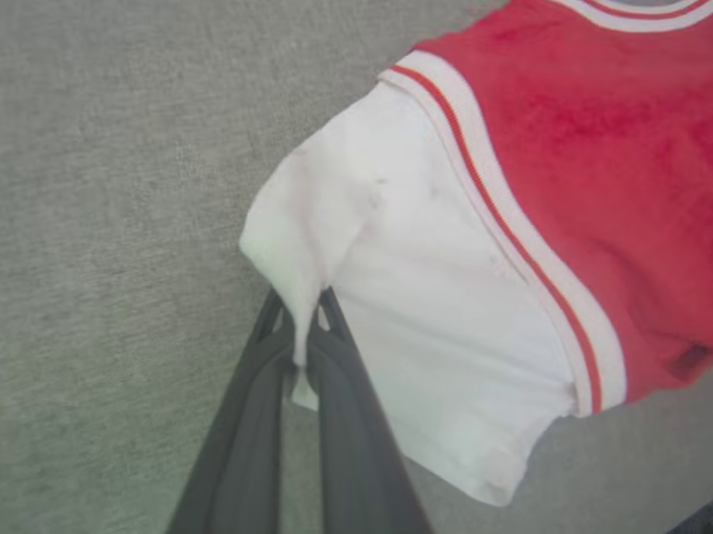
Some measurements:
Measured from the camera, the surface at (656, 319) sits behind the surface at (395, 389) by 2.1 cm.
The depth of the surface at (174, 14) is 13.1 cm.
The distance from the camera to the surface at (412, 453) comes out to 12.7 cm.
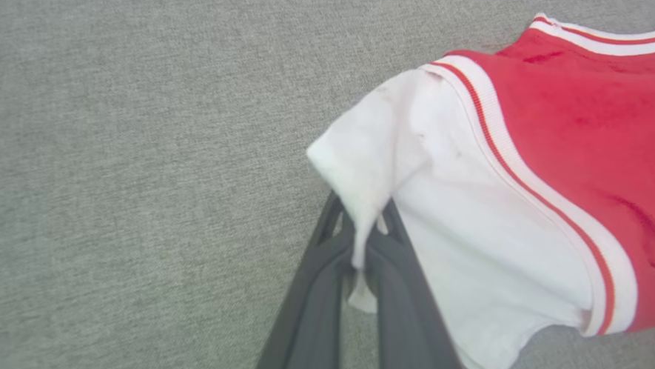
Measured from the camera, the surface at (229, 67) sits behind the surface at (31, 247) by 2.7 cm.
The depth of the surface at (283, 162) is 16.4 cm.
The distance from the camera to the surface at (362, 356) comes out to 14.4 cm.
